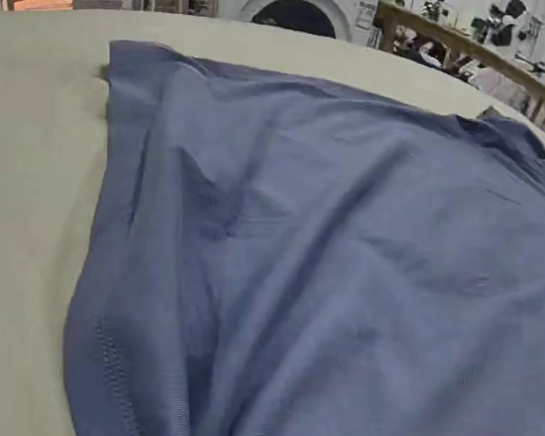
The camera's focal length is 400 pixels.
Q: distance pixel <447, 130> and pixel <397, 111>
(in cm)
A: 8.4 centimeters.
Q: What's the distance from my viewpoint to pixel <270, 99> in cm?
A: 36.3 centimeters.
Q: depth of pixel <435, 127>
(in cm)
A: 46.5 centimeters.
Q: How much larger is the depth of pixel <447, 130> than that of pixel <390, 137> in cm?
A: 9.8 centimeters.
